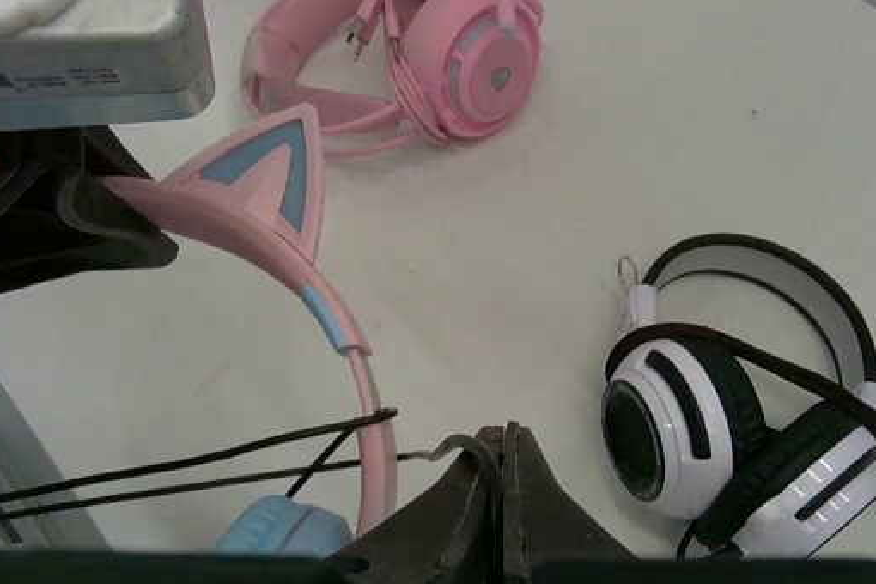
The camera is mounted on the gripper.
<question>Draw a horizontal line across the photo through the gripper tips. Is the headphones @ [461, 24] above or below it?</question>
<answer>Above</answer>
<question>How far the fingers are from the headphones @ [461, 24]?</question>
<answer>35.9 cm</answer>
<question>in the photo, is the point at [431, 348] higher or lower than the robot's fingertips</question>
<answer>Higher</answer>
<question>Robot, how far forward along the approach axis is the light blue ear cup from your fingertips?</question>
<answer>1.1 cm</answer>
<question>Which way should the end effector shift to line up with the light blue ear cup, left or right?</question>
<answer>Left</answer>
